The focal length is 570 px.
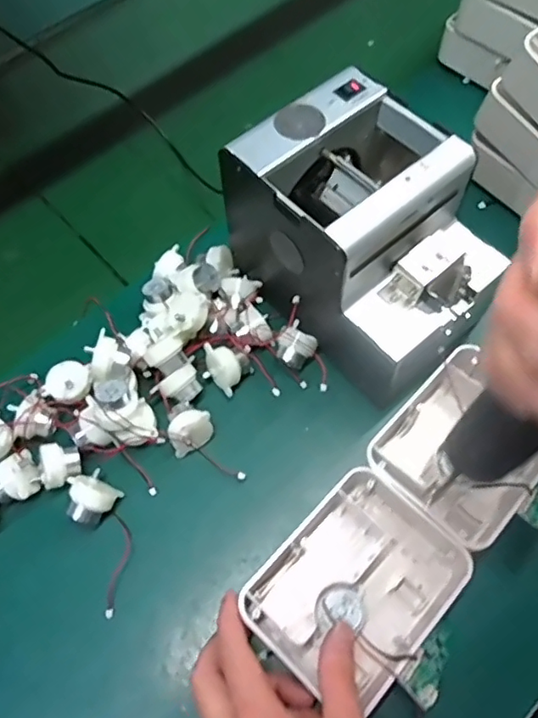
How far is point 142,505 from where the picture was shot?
41.9 cm

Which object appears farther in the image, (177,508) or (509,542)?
(177,508)

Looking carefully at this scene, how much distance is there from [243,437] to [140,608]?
14.0 cm

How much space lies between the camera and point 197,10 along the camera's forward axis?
36.24 inches

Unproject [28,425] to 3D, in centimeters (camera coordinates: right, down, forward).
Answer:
(-17.9, 4.9, 42.1)

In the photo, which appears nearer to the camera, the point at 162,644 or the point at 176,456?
the point at 162,644

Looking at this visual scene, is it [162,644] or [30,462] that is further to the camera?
[30,462]

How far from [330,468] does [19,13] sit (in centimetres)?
99.9

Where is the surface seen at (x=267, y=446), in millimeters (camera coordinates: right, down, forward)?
(-1, 68, 440)

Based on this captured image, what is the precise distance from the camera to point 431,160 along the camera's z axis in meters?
0.37

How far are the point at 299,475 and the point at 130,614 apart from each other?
0.15m

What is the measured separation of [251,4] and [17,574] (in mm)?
954

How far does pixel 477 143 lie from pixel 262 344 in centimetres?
27.4

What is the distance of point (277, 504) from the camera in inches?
16.60

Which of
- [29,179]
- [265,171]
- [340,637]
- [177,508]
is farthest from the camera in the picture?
[29,179]

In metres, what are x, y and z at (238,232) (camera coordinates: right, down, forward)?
(-0.024, -0.102, 0.456)

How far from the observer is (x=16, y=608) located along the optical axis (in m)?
0.39

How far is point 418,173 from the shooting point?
0.37m

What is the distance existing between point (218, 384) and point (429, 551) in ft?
0.65

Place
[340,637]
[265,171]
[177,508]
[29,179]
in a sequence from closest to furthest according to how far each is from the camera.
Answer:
[340,637] < [265,171] < [177,508] < [29,179]

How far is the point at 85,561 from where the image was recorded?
40.2cm

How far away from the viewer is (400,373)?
1.298ft

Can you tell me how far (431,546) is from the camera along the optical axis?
39.7 cm
